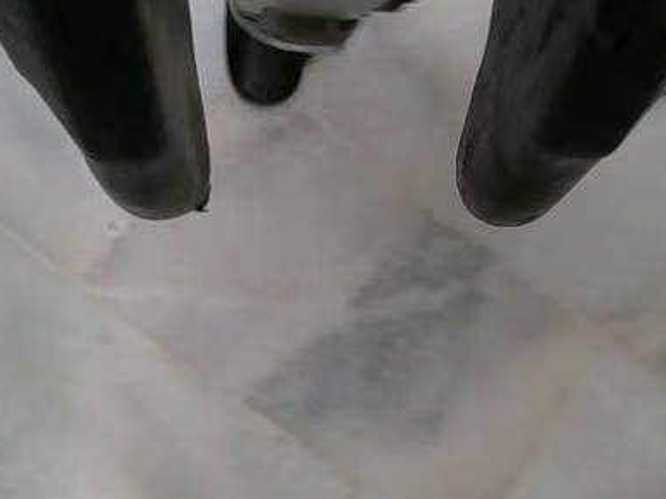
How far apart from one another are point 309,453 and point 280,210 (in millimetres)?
221

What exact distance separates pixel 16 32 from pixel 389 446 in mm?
623

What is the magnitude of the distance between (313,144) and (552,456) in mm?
365

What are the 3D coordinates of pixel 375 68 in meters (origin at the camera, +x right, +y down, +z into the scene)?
(0.036, -0.155, 0.601)

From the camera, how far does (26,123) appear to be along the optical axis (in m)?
0.604

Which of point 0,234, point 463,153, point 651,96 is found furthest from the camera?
point 0,234

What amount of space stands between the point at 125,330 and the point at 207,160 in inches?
21.60

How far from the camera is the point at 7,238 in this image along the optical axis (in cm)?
60.9

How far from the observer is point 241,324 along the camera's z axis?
0.632 metres

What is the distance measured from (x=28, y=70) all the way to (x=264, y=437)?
1.969 ft

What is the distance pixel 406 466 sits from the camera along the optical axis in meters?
0.649

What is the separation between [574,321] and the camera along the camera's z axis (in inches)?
26.14

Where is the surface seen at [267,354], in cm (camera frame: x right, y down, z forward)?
(-5.8, 9.4, 63.5)

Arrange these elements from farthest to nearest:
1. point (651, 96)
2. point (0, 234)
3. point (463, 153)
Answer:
point (0, 234) > point (463, 153) > point (651, 96)

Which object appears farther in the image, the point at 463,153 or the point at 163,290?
the point at 163,290

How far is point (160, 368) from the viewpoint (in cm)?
62.6

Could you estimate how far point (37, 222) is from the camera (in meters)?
0.610

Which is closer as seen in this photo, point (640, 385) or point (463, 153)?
point (463, 153)

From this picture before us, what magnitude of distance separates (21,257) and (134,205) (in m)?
0.575

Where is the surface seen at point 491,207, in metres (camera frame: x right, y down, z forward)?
(0.022, -0.006, 0.098)

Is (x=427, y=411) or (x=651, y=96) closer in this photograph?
(x=651, y=96)

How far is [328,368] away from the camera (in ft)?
2.100

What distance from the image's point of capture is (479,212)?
10.4 cm
